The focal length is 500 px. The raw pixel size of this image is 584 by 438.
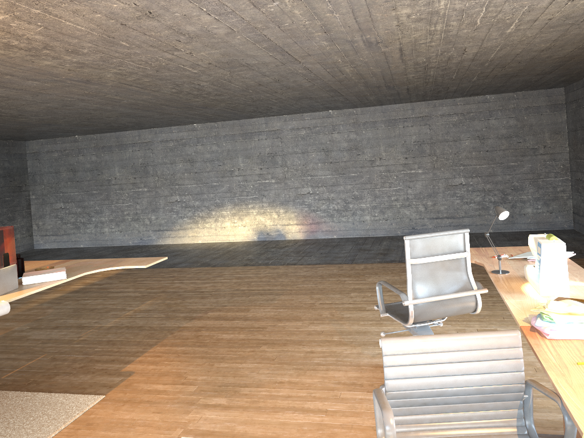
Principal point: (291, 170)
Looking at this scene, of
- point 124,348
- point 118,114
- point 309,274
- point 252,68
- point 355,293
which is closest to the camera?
point 124,348

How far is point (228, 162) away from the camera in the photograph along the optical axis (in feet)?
35.5

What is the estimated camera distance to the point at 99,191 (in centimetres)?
1162

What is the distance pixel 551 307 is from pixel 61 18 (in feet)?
10.3

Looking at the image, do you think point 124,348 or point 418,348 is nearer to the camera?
point 418,348

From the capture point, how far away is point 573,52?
18.7 feet

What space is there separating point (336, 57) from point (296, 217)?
19.3 feet

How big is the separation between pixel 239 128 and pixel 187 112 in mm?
2156

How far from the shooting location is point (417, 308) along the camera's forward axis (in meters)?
2.99

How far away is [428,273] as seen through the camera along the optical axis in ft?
10.0

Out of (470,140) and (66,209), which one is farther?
(66,209)

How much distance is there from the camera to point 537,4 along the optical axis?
365cm

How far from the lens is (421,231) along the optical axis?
32.4ft

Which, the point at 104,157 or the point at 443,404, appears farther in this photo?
the point at 104,157

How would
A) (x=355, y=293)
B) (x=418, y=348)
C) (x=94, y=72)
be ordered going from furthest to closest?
(x=355, y=293) > (x=94, y=72) > (x=418, y=348)

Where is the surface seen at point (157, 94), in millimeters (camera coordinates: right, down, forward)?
(-1727, -974, 6473)

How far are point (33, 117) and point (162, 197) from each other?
3.84 m

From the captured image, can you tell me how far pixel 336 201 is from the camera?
1027 centimetres

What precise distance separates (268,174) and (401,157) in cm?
276

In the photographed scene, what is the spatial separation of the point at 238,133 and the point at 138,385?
7.53 meters

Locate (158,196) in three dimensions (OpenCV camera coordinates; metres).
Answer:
(-2.98, 0.59, 11.25)

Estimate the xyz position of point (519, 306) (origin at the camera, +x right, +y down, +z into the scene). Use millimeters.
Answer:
(1081, 649, 2393)

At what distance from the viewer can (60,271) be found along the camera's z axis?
3.88 m
